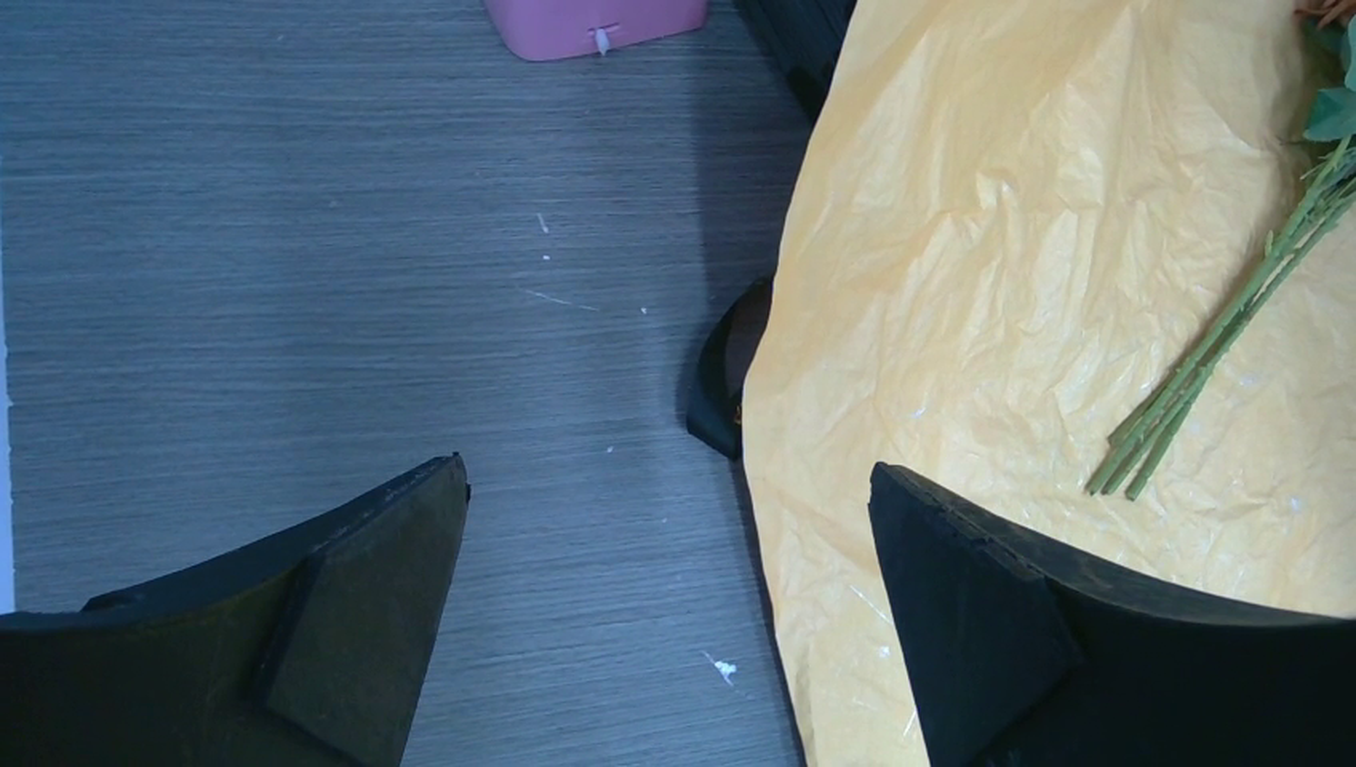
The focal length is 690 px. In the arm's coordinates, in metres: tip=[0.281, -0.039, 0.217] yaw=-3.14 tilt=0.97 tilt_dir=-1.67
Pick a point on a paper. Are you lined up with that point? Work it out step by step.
Paper: pixel (1048, 187)
Spot straight below the gripper: (610, 457)
Error right in the picture ≈ 0.223 m
Error up in the picture ≈ 0.140 m
Picture right, in the arm's axes = (cos(yaw), sin(yaw)) = (cos(-3.14), sin(-3.14)) = (-1.000, -0.002)
Picture up, in the arm's axes = (-sin(yaw), cos(yaw)) = (0.002, -1.000)
Move = error right × picture right + error up × picture up = 0.223 × (-1.000, -0.002) + 0.140 × (0.002, -1.000) = (-0.223, -0.140) m
Target = tip + move = (0.281, -0.039) + (-0.223, -0.140) = (0.058, -0.179) m
Distance to move = √((-0.223)² + (-0.140)²) = 0.263 m
Lined up (within 0.02 m)? 0.263 ≥ 0.02, so no
